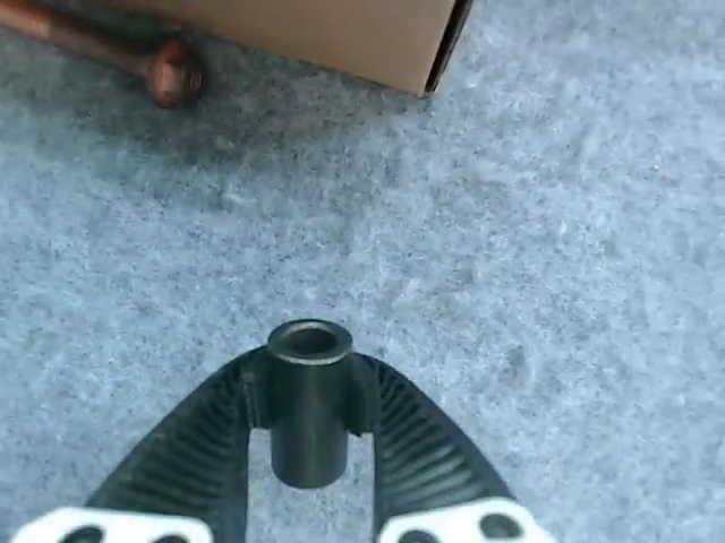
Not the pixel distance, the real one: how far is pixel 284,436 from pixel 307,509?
5.9 centimetres
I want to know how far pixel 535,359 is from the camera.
16.1 centimetres
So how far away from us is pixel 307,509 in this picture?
15.9 centimetres
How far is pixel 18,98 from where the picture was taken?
16.6 centimetres
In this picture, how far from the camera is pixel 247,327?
16.2 centimetres
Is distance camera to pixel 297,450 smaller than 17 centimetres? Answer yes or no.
yes
